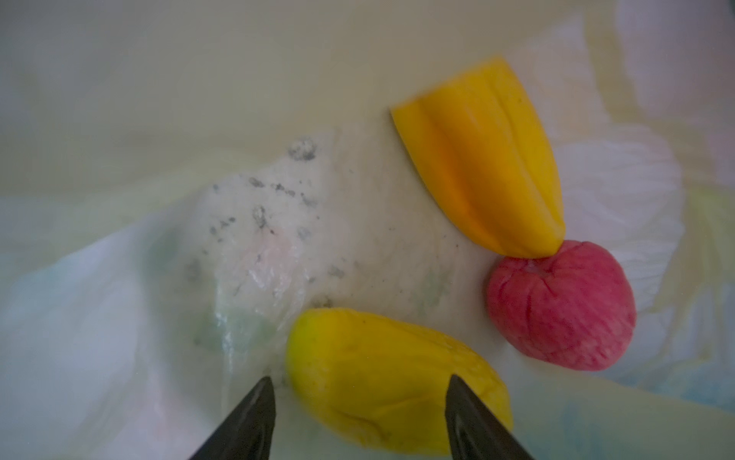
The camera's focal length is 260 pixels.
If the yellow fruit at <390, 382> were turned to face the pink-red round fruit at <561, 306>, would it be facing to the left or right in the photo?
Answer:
Right
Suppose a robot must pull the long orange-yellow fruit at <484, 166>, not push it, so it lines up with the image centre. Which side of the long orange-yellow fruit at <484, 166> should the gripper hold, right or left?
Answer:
Left
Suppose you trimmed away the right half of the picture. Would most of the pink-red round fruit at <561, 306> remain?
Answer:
No
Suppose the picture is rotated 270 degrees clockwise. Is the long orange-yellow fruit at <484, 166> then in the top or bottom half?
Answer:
Top
